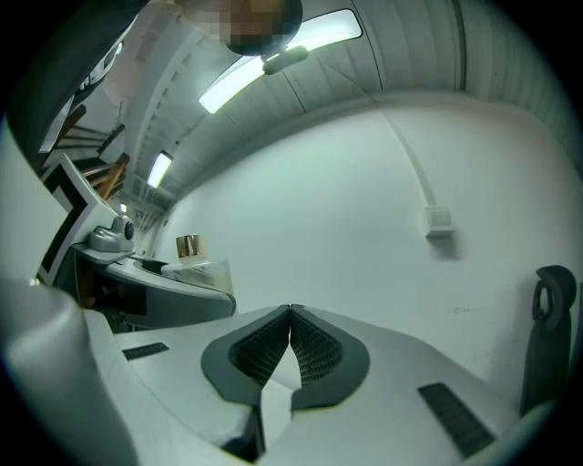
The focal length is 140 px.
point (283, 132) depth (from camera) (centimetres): 93.8
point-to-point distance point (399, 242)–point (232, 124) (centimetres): 171.3
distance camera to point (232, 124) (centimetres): 116.6
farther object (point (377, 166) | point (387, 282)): point (377, 166)
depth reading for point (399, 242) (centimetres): 35.9
